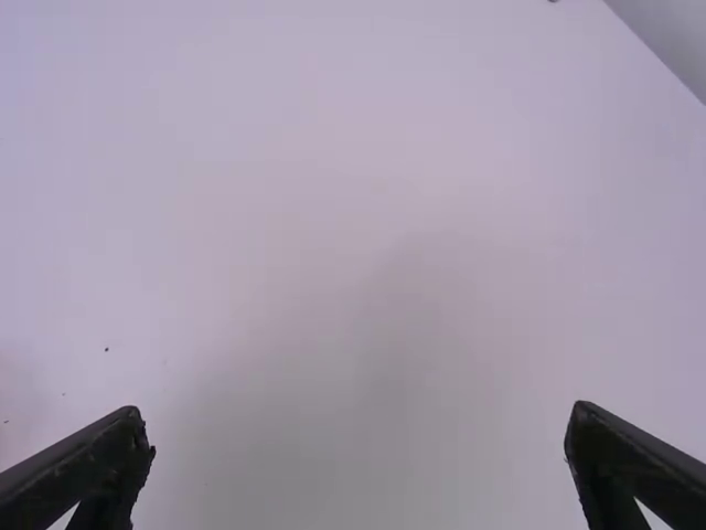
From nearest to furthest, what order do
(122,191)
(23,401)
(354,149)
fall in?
(23,401) < (122,191) < (354,149)

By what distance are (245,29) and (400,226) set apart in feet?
0.39

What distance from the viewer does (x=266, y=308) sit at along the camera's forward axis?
0.595ft

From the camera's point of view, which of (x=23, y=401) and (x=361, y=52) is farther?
(x=361, y=52)

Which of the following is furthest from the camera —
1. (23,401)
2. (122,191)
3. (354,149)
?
(354,149)

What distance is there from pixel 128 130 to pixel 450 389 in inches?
7.04

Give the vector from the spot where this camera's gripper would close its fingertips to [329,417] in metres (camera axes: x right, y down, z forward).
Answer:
(-0.011, 0.026, 0.083)

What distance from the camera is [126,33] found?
0.19m

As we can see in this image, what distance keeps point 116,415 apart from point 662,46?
13.89 inches

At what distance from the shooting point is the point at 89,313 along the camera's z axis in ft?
0.55

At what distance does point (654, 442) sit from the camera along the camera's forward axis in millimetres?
72

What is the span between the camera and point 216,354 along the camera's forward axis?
0.17 meters

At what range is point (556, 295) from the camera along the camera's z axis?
211mm

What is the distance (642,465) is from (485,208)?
0.511 feet

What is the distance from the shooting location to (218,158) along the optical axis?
189 millimetres

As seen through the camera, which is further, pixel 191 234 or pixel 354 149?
pixel 354 149

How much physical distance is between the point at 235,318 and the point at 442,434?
101 millimetres

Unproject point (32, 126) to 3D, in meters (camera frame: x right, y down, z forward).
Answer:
(-0.132, -0.059, 0.176)

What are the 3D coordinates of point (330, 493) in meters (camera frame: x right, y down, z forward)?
(-0.010, 0.089, 0.173)

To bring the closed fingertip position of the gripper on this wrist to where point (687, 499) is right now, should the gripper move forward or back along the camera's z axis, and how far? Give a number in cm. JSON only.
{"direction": "back", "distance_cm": 3.3}

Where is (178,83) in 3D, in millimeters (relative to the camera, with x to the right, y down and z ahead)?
(-79, -83, 192)

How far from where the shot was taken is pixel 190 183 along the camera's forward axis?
0.606ft

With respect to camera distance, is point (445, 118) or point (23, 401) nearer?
point (23, 401)

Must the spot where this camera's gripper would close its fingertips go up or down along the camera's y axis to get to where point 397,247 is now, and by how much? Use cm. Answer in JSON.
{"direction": "up", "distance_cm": 4.5}

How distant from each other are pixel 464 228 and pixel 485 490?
118 millimetres

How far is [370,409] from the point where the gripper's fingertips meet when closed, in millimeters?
91

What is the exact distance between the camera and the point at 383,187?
20.3 cm
